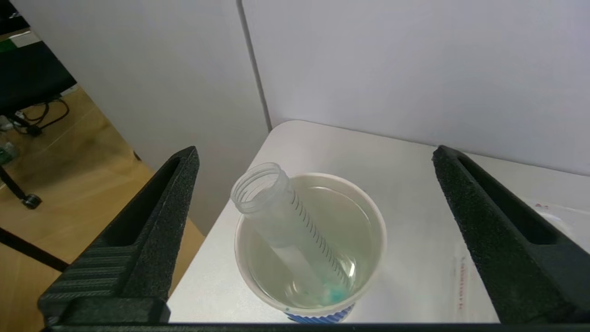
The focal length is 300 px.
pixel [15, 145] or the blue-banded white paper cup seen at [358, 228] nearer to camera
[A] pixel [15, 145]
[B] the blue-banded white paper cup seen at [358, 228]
[B] the blue-banded white paper cup seen at [358, 228]
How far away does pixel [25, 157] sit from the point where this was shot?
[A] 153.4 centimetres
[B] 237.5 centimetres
[A] 153.4 centimetres
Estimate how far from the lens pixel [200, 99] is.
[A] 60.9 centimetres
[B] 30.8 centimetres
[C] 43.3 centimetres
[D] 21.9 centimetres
[C] 43.3 centimetres
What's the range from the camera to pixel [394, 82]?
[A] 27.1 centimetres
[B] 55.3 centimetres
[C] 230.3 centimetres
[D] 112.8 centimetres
[A] 27.1 centimetres
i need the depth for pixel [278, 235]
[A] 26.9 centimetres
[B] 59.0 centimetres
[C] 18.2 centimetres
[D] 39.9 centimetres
[C] 18.2 centimetres
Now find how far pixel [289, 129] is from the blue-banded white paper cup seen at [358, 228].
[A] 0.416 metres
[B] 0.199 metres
[B] 0.199 metres
